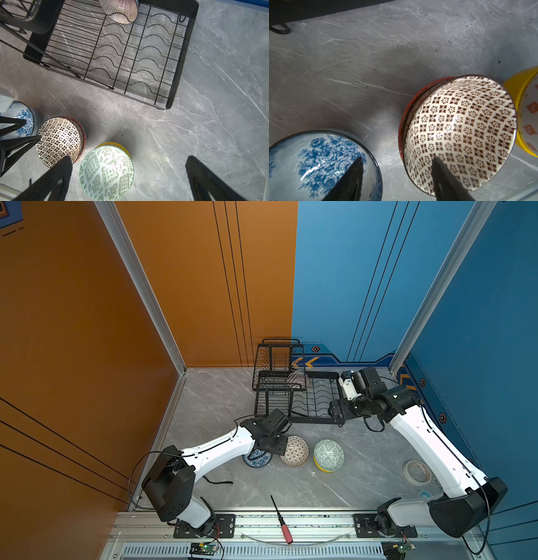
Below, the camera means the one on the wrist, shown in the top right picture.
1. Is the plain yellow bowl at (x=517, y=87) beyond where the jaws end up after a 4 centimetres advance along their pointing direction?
yep
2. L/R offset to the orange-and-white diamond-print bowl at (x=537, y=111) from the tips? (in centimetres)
13.8 right
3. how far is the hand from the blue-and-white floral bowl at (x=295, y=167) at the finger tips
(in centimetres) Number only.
13.1
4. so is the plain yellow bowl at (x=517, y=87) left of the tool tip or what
nope
